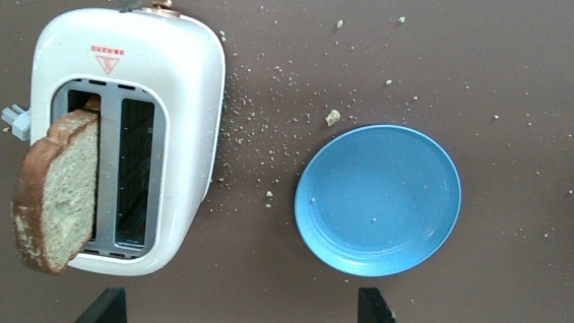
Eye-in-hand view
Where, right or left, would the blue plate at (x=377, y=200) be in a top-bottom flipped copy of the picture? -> Right.
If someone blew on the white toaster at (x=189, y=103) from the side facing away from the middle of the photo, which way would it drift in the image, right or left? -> Right.
